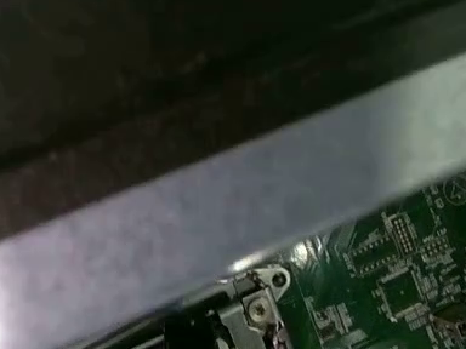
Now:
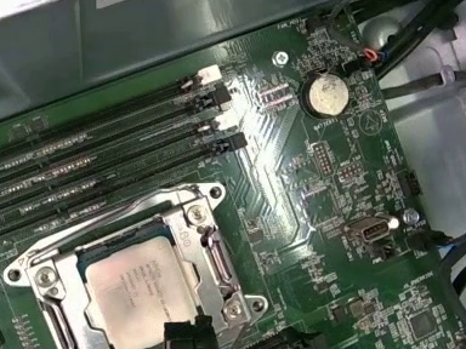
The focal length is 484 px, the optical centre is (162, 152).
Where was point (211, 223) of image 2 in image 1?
[276, 319]
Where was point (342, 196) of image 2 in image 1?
[426, 279]
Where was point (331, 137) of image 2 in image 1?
[412, 208]
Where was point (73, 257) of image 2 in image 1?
out of view
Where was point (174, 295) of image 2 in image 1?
out of view
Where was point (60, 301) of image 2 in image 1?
out of view
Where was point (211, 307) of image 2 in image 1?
out of view
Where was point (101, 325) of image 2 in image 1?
out of view
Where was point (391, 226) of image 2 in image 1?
out of view
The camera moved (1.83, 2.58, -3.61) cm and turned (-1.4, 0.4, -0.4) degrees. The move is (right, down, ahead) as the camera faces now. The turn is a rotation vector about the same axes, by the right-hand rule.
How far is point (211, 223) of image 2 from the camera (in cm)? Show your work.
In image 1: (276, 319)
Lens distortion: small
Corrected for the turn = (276, 319) rotated by (1.4, -0.4, 0.4) degrees = (270, 306)
Parallax in y = 306 − 223 = 83 px
Pixels from centre = 306 − 152 = 154 px
Depth = (focal length × move down − pixels from centre × move ahead) ÷ parallax = (484 × 2.58 − 154 × (-3.61)) ÷ 83 = (1248.72 − (-555.94)) ÷ 83 = 1804.66 ÷ 83 = 21.7 cm
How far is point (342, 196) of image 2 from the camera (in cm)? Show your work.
In image 1: (426, 279)
Lens distortion: small
Corrected for the turn = (426, 279) rotated by (1.4, -0.4, 0.4) degrees = (419, 268)
Parallax in x = 419 − 342 = 77 px
Pixels from centre = 419 − 162 = 257 px
Depth = (focal length × move right − pixels from centre × move ahead) ÷ parallax = (484 × 1.83 − 257 × (-3.61)) ÷ 77 = (885.72 − (-927.77)) ÷ 77 = 1813.49 ÷ 77 = 23.6 cm
